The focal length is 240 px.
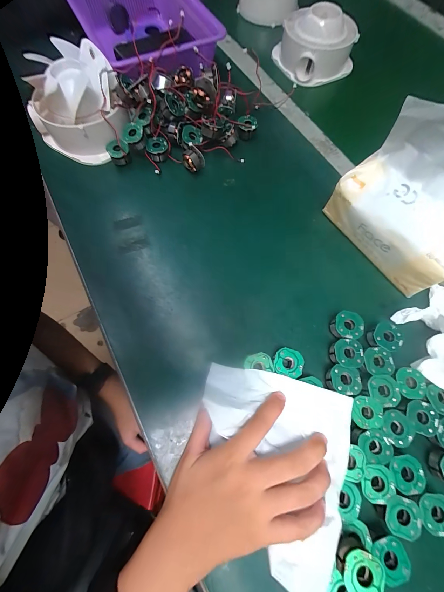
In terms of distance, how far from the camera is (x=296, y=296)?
30.6 cm

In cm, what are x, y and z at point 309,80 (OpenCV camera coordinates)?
(17.0, -41.9, 46.1)

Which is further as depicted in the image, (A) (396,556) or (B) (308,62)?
(B) (308,62)

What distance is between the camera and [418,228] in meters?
0.25

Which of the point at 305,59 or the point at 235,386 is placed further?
the point at 305,59

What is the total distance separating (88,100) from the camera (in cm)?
32.8

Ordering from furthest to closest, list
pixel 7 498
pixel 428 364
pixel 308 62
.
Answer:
1. pixel 308 62
2. pixel 428 364
3. pixel 7 498

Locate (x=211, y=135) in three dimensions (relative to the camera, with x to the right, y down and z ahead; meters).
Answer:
(-0.017, -0.250, 0.369)

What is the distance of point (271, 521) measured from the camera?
0.19m

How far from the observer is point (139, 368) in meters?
0.45

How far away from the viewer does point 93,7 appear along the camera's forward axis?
46.5 centimetres

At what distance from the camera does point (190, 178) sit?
362 millimetres

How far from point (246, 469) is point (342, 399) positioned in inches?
4.56

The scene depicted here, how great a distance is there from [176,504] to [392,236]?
1.113 ft

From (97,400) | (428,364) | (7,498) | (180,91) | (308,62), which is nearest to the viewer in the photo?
(7,498)

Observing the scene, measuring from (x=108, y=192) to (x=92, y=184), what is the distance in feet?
0.09

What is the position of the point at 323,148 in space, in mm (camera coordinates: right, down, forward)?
(170, -247, 396)

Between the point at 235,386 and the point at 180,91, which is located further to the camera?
the point at 180,91

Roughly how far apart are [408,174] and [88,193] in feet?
1.40

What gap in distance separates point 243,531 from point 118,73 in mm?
549

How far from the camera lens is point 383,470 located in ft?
0.73

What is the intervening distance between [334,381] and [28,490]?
0.984 ft

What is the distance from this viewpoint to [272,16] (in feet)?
1.91
